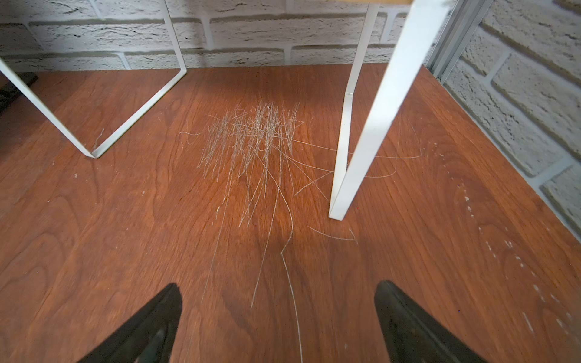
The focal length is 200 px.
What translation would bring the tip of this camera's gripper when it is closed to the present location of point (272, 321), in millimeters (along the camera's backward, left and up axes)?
(-58, 7, -49)

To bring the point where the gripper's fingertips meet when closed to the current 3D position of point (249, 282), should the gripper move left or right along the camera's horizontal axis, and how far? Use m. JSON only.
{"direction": "left", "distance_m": 0.027}

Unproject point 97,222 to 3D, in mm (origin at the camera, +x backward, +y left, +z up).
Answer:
(-202, 182, -41)

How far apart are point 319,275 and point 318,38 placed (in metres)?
0.365

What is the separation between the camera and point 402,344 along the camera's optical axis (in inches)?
3.00

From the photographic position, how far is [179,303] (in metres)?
0.090

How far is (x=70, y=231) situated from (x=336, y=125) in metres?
0.313

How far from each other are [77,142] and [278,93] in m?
0.262

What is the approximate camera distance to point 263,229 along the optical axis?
0.640 feet

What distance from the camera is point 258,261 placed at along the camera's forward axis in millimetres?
178

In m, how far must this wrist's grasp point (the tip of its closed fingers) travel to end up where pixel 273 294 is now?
0.077

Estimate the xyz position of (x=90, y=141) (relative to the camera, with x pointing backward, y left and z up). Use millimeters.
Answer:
(-271, 255, 46)

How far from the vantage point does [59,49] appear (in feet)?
1.245

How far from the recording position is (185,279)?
17.1 cm

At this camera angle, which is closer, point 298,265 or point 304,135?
point 298,265

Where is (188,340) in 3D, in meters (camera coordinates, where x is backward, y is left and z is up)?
(-0.148, 0.068, -0.110)

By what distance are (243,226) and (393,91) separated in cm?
15.8

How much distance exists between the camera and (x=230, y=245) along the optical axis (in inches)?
7.36

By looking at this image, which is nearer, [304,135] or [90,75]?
[304,135]

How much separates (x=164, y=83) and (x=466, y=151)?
1.502 feet

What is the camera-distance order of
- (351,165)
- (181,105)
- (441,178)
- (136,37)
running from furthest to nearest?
(136,37), (181,105), (441,178), (351,165)

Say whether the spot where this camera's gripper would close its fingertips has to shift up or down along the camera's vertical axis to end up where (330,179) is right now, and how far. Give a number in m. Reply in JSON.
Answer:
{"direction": "up", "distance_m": 0.049}

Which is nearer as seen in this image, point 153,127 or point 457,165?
point 457,165

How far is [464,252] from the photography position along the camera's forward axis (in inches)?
7.05

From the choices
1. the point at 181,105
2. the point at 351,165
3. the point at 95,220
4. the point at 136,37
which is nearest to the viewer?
the point at 351,165

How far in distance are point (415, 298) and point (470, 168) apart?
16.4cm

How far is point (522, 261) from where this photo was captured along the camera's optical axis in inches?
6.85
